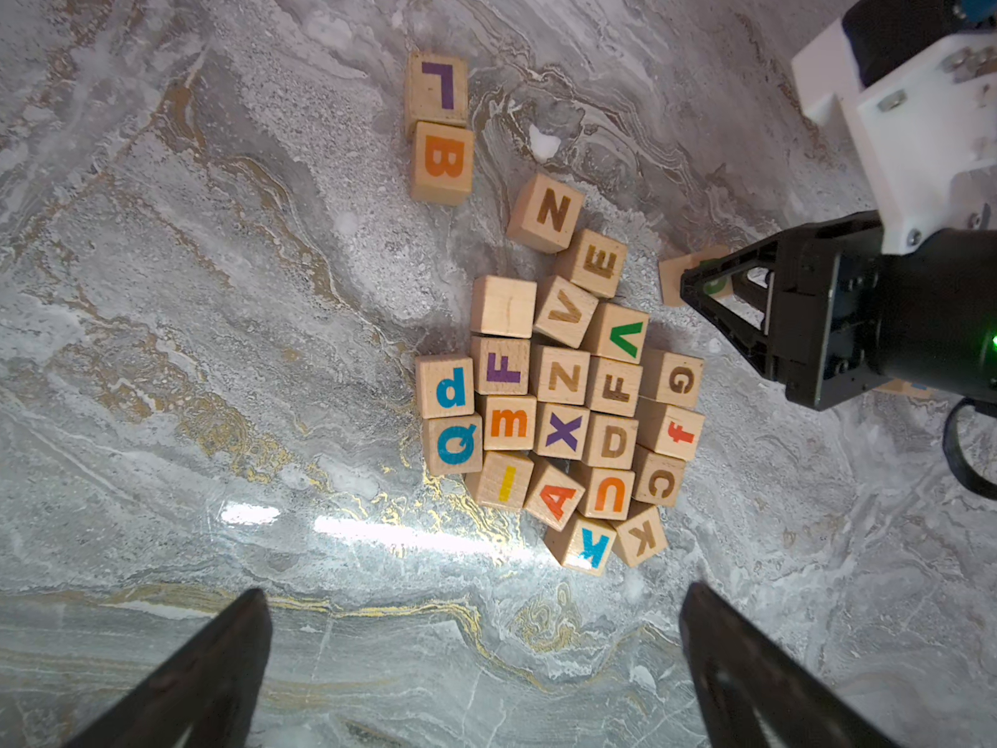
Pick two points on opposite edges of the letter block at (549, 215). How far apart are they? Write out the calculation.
Physical size ≈ 3.5 cm
Endpoints: (516, 202), (575, 226)
Size in the image = √((575 − 516)² + (226 − 202)²) = 64 px
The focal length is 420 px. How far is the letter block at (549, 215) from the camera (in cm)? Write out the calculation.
Depth = focal length × physical size ÷ size in the image = 420 × 3.5 ÷ 64 = 23.0 cm
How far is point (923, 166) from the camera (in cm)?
15.5
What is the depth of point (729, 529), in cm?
32.0
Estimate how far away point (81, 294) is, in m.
0.208
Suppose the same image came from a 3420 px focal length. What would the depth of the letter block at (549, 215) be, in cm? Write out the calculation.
Depth = focal length × physical size ÷ size in the image = 3420 × 3.5 ÷ 64 = 187.0 cm
